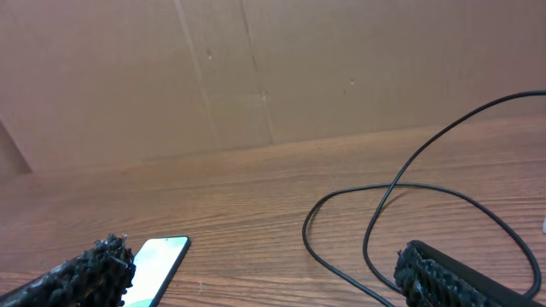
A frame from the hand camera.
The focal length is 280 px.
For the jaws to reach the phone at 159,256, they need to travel 15 centimetres to the left, 22 centimetres down and 21 centimetres forward.
